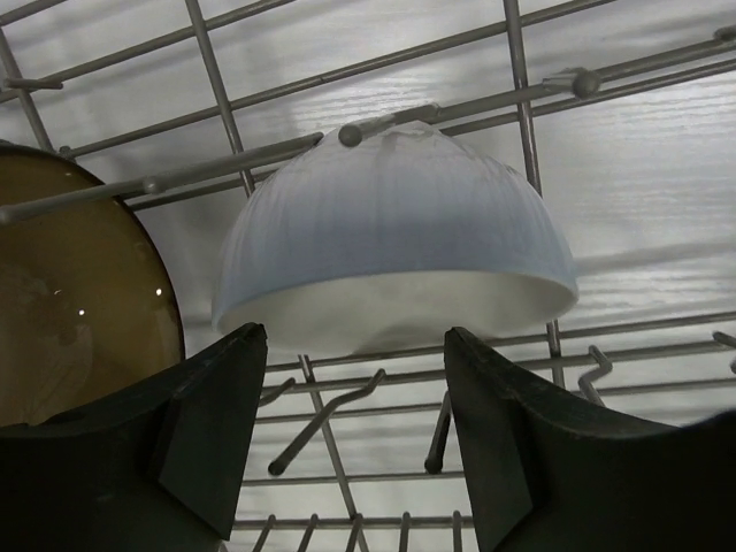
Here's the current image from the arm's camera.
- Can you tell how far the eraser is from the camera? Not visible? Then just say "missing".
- missing
- How far does the pale white ribbed bowl at 391,230 lie from the point of view of this shot? Not visible? Then just say "missing".
- From the lens, the pale white ribbed bowl at 391,230 is about 101 millimeters away.
